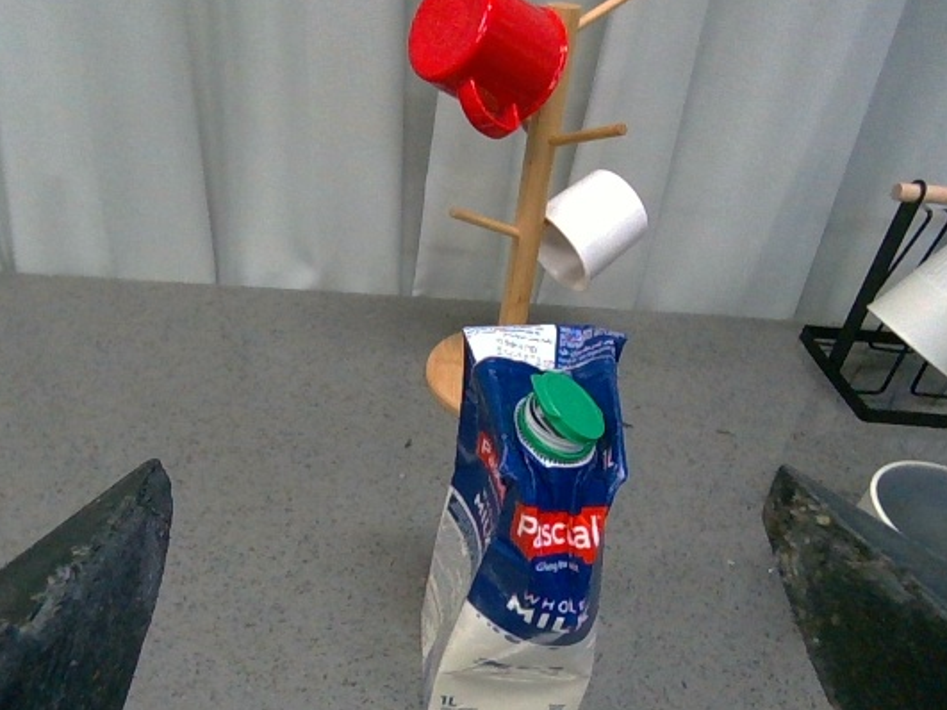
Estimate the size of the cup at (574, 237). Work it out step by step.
True size ≈ 9.2 cm
Edge pixels: (543, 267), (628, 186)
Size in the image = √((628 − 543)² + (267 − 186)²) = 117 px
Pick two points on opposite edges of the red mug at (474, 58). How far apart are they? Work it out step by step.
True size ≈ 6.9 cm
Edge pixels: (446, 90), (528, 2)
Size in the image = √((528 − 446)² + (90 − 2)²) = 120 px
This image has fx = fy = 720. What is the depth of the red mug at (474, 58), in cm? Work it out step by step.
Depth = focal length × true size / size in the image = 720 × 6.9 / 120 = 41.4 cm
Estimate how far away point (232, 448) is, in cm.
51.5
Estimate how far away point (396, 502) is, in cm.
48.0
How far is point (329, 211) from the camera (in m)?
0.669
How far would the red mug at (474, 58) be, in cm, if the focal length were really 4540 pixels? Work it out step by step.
Depth = focal length × true size / size in the image = 4540 × 6.9 / 120 = 261.1 cm
